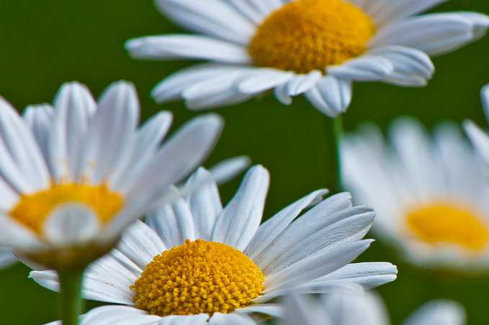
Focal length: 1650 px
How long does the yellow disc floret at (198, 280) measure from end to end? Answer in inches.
0.6 inches
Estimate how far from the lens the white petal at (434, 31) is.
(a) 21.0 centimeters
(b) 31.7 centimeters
a
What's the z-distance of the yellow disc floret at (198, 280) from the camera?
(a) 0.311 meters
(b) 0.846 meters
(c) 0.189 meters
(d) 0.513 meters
c
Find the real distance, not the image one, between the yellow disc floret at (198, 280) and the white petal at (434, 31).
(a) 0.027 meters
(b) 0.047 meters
b
